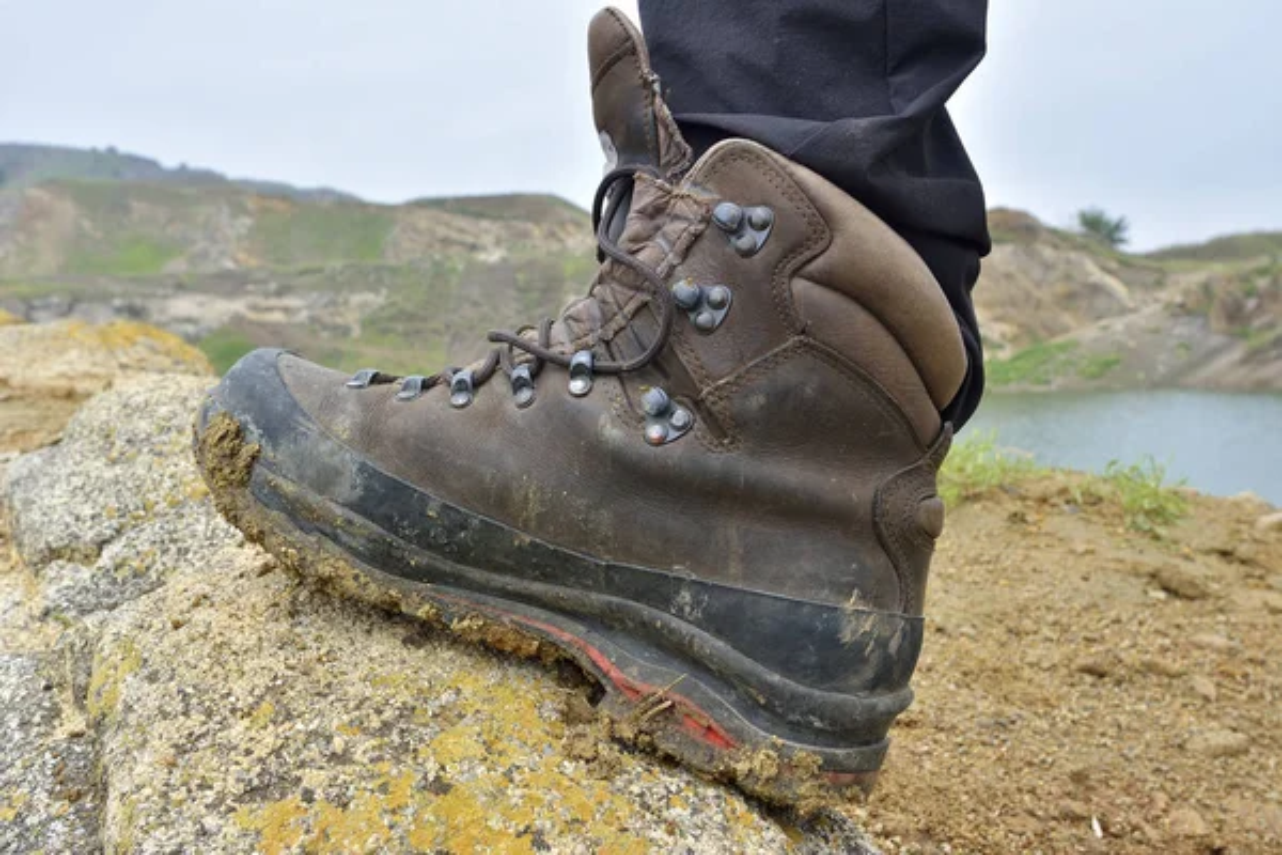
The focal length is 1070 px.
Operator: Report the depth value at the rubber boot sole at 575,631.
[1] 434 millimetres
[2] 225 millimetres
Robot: 1
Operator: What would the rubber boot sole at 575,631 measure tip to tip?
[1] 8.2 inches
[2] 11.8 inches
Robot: 2
